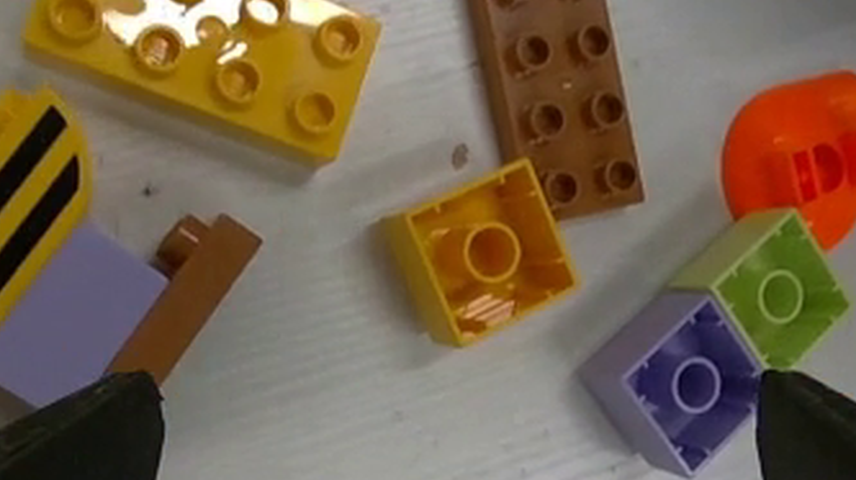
<question>Which edge of the image, left or right, is the yellow eight-stud brick at pixel (199, 29) closer to than the gripper is?</question>
<answer>left</answer>
<question>Using top-left origin pixel coordinates, which of the yellow eight-stud brick at pixel (199, 29) or the lime brick at pixel (775, 286) has the minimum vertical coordinate?</question>
<answer>the yellow eight-stud brick</answer>
<question>Trimming the image upward from its lower edge, which of the yellow eight-stud brick at pixel (199, 29) or the lime brick at pixel (775, 286) is the first to be trimmed off?</question>
<answer>the lime brick</answer>
<question>Hit the yellow eight-stud brick at pixel (199, 29) from its right side, as seen in the image: would it move toward the picture's middle?</question>
<answer>no</answer>
